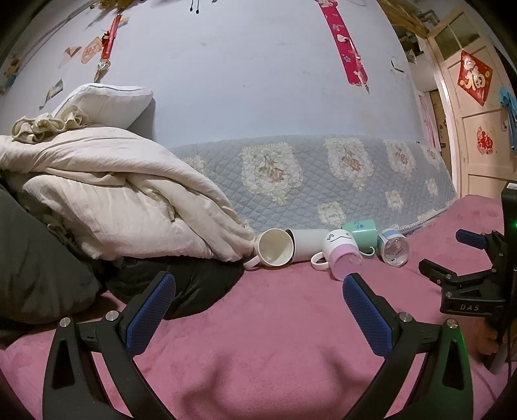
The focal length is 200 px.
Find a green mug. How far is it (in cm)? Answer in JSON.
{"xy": [363, 231], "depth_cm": 44.1}
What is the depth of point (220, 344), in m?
0.198
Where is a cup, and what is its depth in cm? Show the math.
Location: (273, 245)
Opposite edges: (266, 230), (269, 266)
Size in pixels = sqrt((269 - 266)^2 + (266 - 230)^2) = 36 px
Physical size ≈ 7.7 cm
Depth = focal length * physical size / size in pixels = 200 * 7.7 / 36 = 42.8 cm
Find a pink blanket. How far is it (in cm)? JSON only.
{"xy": [282, 349], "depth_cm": 18.4}
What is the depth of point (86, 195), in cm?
20.9
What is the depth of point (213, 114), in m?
0.644
